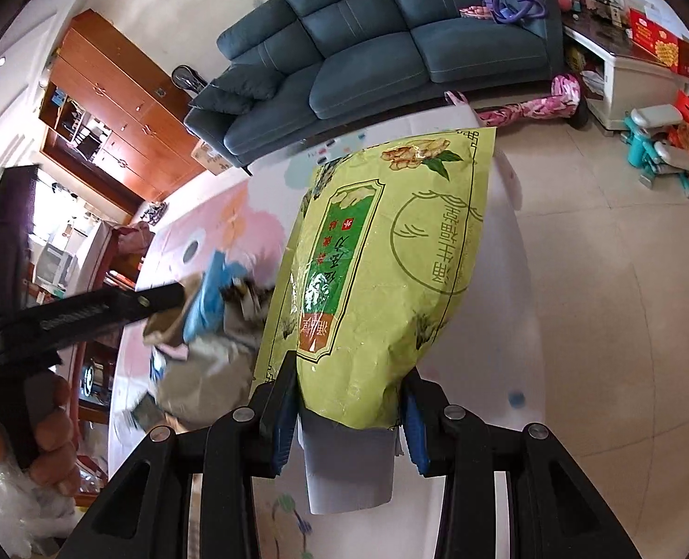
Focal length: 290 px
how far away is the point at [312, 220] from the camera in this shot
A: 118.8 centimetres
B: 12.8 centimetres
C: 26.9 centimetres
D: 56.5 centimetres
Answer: B
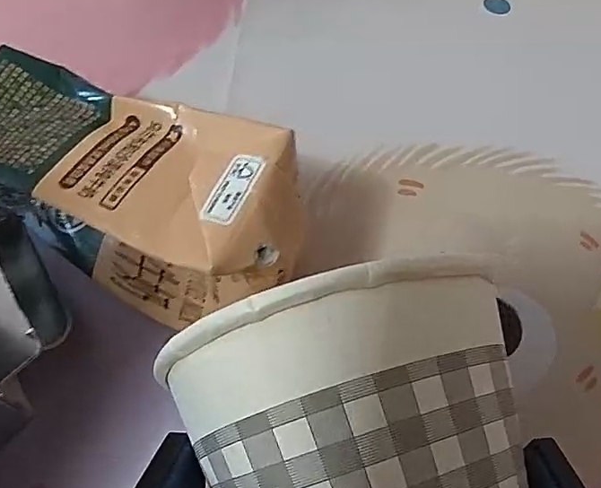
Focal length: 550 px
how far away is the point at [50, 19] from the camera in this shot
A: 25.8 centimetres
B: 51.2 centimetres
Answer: A
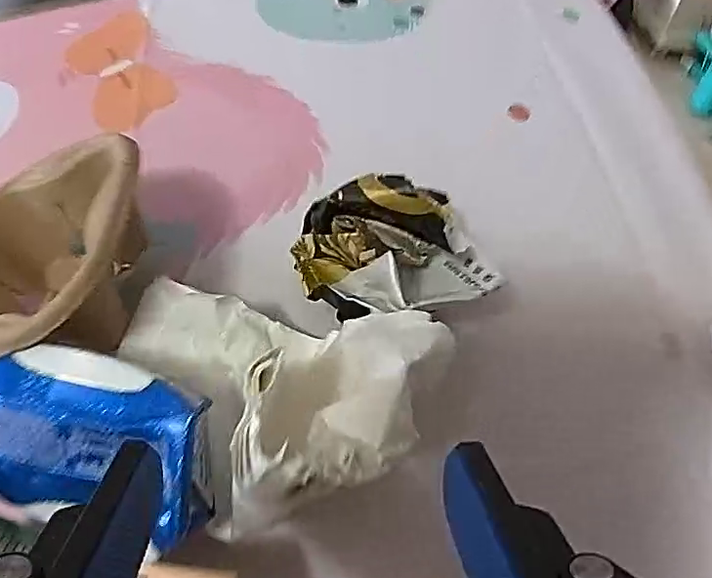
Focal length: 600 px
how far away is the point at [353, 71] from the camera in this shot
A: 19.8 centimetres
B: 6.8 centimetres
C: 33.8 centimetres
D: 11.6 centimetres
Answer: C
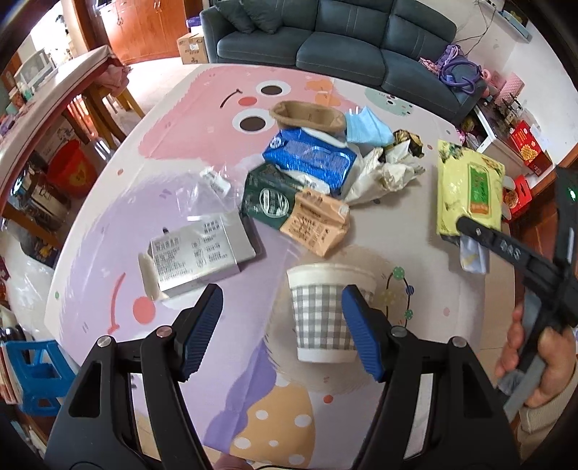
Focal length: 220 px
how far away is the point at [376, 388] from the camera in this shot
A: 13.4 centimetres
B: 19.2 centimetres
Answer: B
